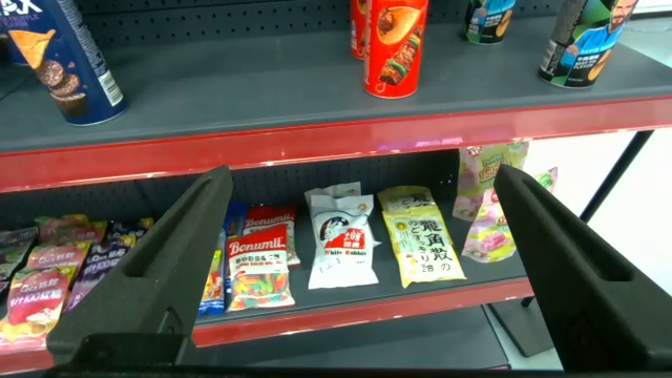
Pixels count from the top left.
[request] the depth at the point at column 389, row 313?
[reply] Roughly 31.4in from the viewpoint.
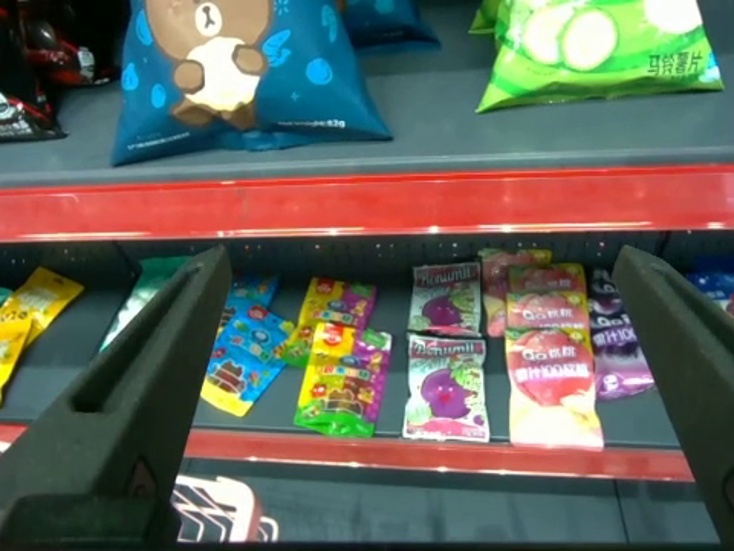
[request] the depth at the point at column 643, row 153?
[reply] Roughly 12.2in from the viewpoint.
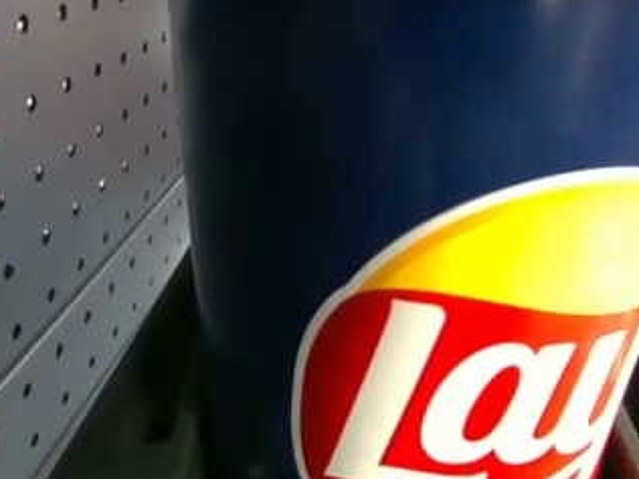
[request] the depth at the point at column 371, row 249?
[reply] Roughly 2.1in from the viewpoint.
